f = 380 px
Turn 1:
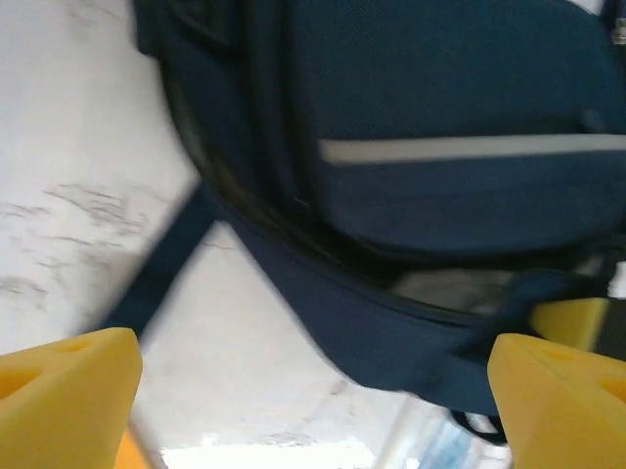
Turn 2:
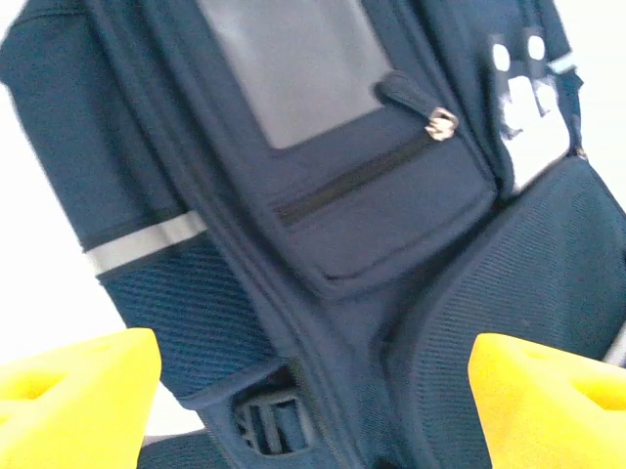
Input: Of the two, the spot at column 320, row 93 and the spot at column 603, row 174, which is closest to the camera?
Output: the spot at column 320, row 93
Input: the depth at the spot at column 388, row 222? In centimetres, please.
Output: 18 centimeters
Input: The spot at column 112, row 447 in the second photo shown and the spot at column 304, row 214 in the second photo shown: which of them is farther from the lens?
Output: the spot at column 304, row 214 in the second photo shown
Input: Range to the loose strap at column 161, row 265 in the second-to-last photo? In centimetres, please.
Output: 21 centimeters
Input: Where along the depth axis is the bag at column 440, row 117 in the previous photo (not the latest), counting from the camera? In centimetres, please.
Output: 21 centimeters
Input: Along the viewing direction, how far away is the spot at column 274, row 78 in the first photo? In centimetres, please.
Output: 19 centimeters
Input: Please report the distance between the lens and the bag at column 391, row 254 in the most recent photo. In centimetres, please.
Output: 17 centimeters
